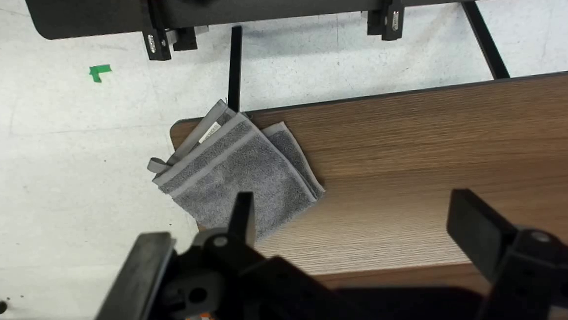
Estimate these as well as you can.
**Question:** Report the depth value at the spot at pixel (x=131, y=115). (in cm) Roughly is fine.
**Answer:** about 120 cm

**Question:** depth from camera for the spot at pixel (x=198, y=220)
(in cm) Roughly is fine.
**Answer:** about 53 cm

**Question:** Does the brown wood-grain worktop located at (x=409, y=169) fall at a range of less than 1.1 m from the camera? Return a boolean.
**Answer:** true

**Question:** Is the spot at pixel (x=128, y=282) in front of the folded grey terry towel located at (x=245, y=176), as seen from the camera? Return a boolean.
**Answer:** true

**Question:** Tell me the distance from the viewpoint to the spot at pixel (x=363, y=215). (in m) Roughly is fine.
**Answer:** about 0.52 m

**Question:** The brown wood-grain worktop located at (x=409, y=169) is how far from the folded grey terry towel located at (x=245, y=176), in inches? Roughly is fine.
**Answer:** about 9 in

